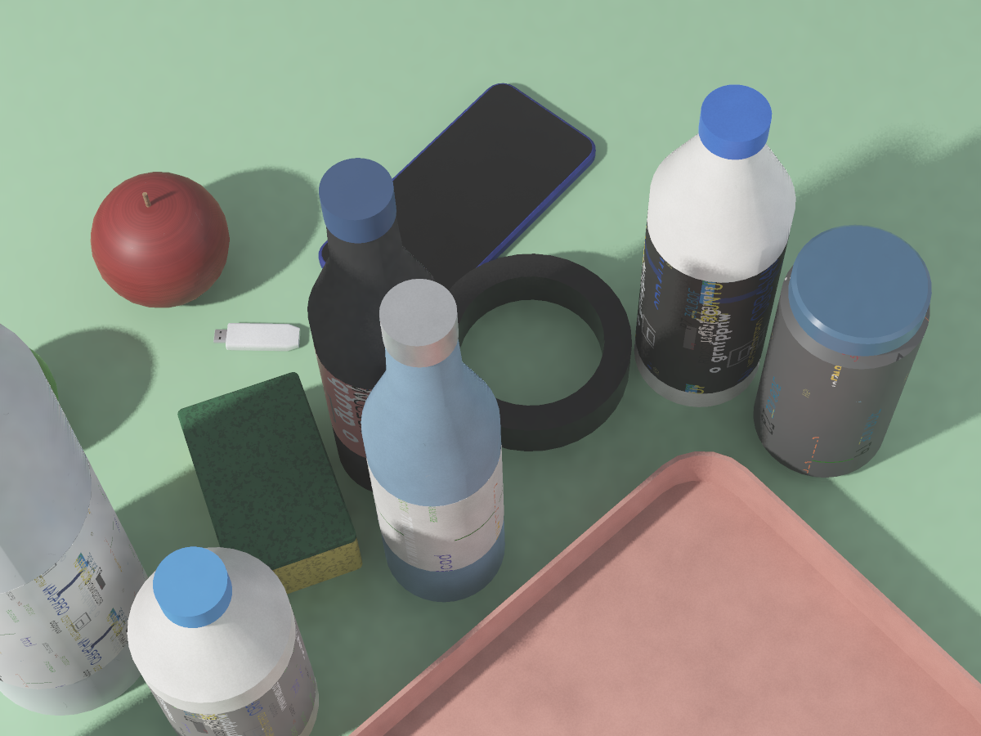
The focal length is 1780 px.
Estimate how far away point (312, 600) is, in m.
0.877
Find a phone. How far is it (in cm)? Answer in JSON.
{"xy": [485, 181], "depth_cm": 98.3}
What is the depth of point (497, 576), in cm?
88.1
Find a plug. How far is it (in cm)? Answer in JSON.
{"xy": [258, 337], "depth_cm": 94.1}
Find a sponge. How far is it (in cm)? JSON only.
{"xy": [271, 482], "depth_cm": 86.3}
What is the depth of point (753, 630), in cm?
86.1
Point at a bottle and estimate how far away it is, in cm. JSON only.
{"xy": [222, 647], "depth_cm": 73.0}
